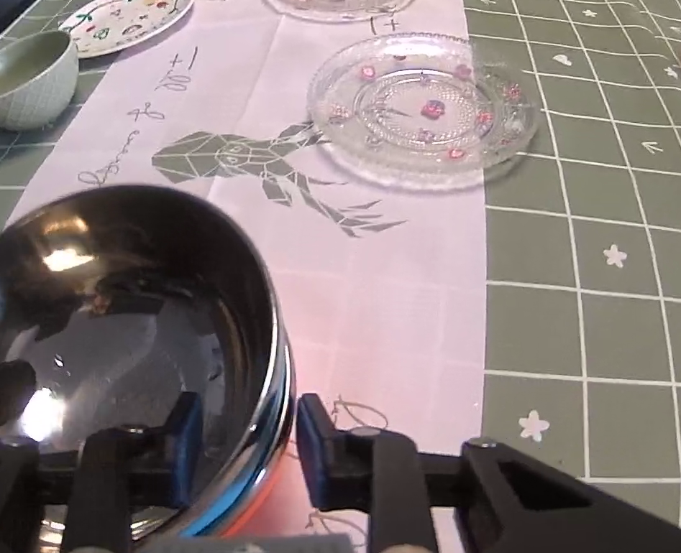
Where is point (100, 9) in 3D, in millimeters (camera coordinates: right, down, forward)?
(-242, -285, 476)

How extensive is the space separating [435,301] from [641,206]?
0.482ft

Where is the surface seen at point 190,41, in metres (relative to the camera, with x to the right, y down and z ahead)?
(-0.123, -0.203, 0.418)

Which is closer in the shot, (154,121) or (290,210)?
(290,210)

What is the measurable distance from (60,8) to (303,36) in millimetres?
336

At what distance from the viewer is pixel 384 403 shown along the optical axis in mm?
226

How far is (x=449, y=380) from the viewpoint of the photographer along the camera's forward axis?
23.1 centimetres

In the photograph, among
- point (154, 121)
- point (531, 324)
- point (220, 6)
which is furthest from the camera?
point (220, 6)

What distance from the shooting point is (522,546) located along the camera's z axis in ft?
0.195

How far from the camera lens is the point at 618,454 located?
0.668 feet

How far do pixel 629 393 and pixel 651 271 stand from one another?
0.242 feet

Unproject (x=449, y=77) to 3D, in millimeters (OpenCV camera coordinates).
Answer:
(80, -139, 358)

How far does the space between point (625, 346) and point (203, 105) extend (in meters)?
0.306

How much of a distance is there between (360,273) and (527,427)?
10.9 centimetres

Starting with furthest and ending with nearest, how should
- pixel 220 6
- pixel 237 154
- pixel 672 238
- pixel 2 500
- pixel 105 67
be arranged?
pixel 220 6
pixel 105 67
pixel 237 154
pixel 672 238
pixel 2 500

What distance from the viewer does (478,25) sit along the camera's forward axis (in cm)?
40.3

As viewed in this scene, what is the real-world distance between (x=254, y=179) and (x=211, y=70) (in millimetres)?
136

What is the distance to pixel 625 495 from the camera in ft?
0.632

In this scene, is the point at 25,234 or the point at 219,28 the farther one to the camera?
the point at 219,28

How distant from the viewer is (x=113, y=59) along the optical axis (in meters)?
0.415

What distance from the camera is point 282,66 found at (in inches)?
14.96

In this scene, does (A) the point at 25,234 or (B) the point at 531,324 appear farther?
(B) the point at 531,324

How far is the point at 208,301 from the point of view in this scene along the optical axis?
0.557 feet
